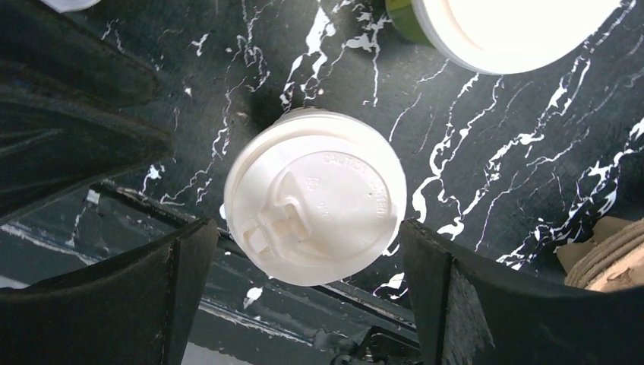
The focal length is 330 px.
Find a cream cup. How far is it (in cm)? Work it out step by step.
Location: (311, 206)
Opposite edges: (247, 256), (384, 139)
Size in the image = √((384 - 247)² + (256 - 139)²) = 180 px
True size ≈ 8.4 cm
Distance = focal length · true size / size in the image = 330 · 8.4 / 180 = 15.4 cm
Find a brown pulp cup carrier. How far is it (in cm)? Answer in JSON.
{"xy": [608, 269], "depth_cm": 26.3}
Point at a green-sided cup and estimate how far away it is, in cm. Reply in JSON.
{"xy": [494, 26], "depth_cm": 13.1}
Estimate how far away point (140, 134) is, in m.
0.108
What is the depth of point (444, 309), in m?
0.097
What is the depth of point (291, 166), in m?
0.142
